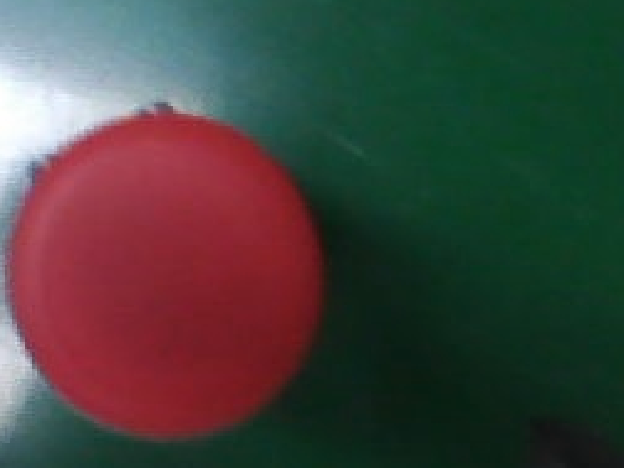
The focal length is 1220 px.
With the gripper opened to 80 millimetres, will the round red mushroom-head button seen at [167, 261] fit between the fingers? Reply YES or NO.
YES
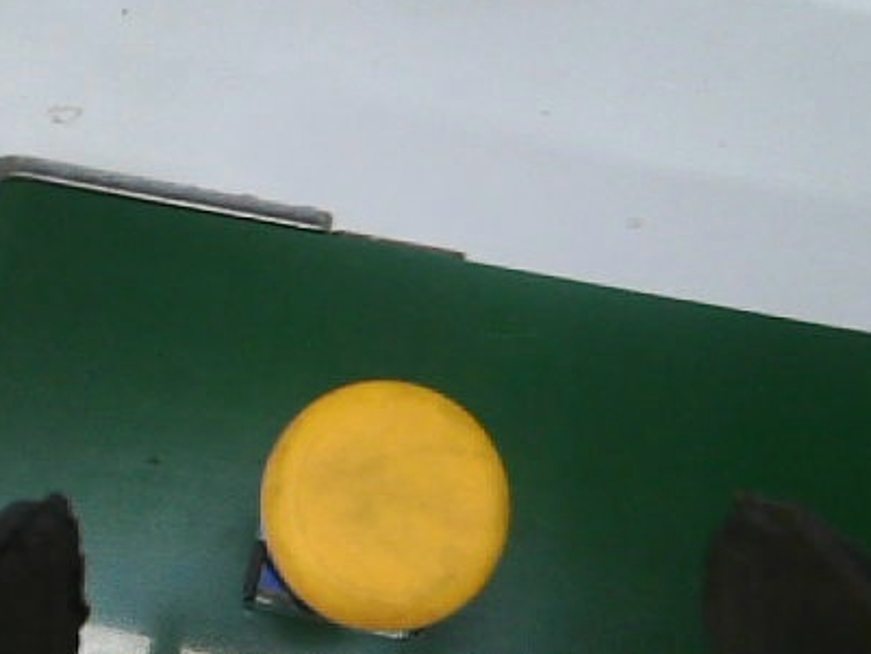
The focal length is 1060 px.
With the gripper opened to 26 millimetres, will the yellow button seen at [385, 483] fit between the fingers? Reply YES or NO.
NO
